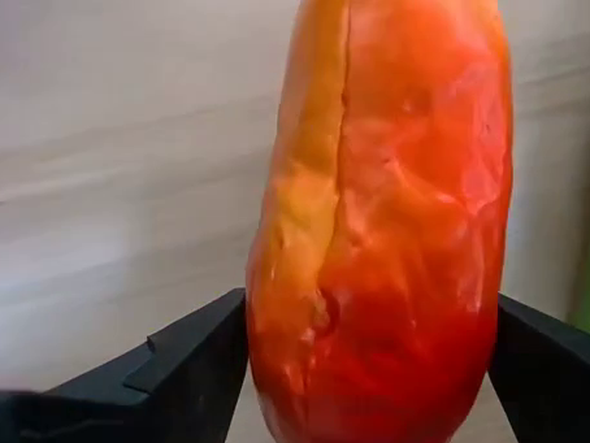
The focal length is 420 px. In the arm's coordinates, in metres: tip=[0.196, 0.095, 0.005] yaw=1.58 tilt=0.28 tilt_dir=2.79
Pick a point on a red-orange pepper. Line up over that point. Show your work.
Red-orange pepper: at (384, 195)
Spot straight below the gripper: (372, 310)
Error right in the image: about -0.004 m
Error up in the image: about 0.029 m
Image right, in the arm's axes = (cos(yaw), sin(yaw)) = (cos(1.58), sin(1.58)) = (-0.009, 1.000)
Image up, in the arm's axes = (-sin(yaw), cos(yaw)) = (-1.000, -0.009)
Move = error right * image right + error up * image up = -0.004 * (-0.009, 1.000) + 0.029 * (-1.000, -0.009) = (-0.029, -0.004) m
New position = tip + move = (0.196, 0.095) + (-0.029, -0.004) = (0.167, 0.091) m
Length of the move = sqrt((-0.029)^2 + (-0.004)^2) = 0.029 m
Lined up before the move (within 0.02 m)? 0.029 >= 0.02, so no
